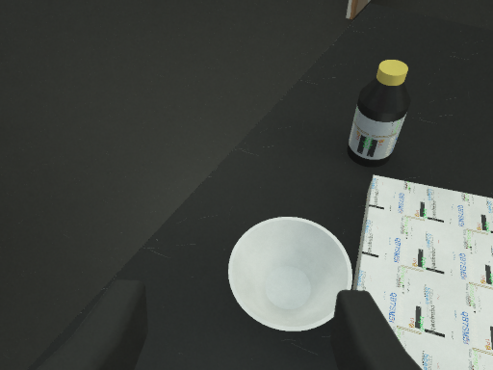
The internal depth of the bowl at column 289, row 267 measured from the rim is 44 mm.
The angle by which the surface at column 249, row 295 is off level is 55°.
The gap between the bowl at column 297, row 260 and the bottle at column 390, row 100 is 142 mm.
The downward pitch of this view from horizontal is 51°.
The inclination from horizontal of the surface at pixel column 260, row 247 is 55°.
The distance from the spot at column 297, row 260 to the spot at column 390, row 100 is 203 mm.
